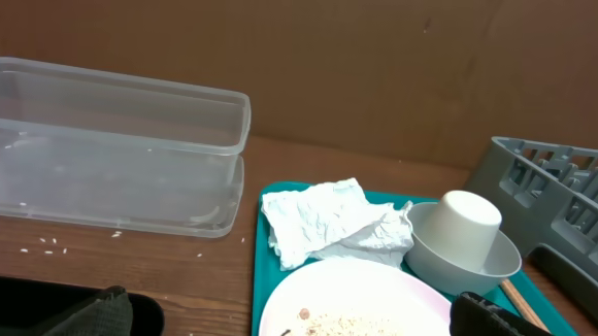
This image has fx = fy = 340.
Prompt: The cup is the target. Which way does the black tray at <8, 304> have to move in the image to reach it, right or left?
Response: Right

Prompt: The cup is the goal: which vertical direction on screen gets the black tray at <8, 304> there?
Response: Up

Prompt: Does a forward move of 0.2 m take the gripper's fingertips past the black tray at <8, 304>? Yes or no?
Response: Yes

